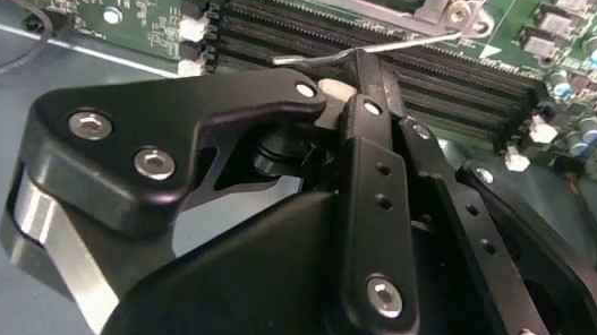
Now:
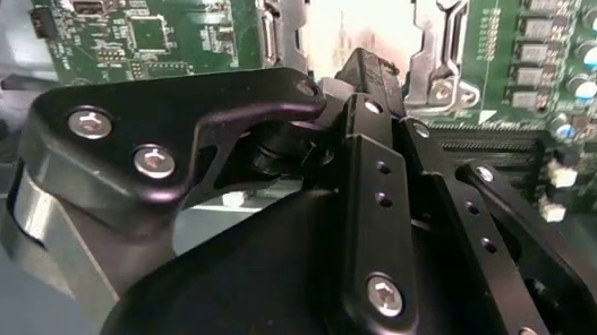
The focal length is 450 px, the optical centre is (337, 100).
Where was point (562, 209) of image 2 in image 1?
[527, 162]
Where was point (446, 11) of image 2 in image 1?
out of view
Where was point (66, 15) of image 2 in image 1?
out of view
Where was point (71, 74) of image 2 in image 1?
out of view
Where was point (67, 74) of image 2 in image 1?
out of view
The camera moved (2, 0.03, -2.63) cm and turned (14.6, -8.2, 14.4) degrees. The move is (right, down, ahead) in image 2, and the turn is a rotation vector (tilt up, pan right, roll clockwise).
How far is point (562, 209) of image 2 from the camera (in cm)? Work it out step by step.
Match in image 1: (527, 162)
Lens distortion: small
Corrected for the turn = (527, 162) rotated by (-14.6, 8.2, -14.4) degrees = (649, 228)
Shift in x = 649 - 562 = 87 px
Pixels from centre = 649 - 337 = 312 px
Depth = (focal length · move right - pixels from centre · move ahead) / shift = (450 · 2 - 312 · (-2.63)) / 87 = (900 - (-820.56)) / 87 = 1720.56 / 87 = 19.8 cm
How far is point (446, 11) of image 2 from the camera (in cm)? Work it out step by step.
Match in image 1: out of view, so can't triangulate
Depth by eye ≈ 17.5 cm
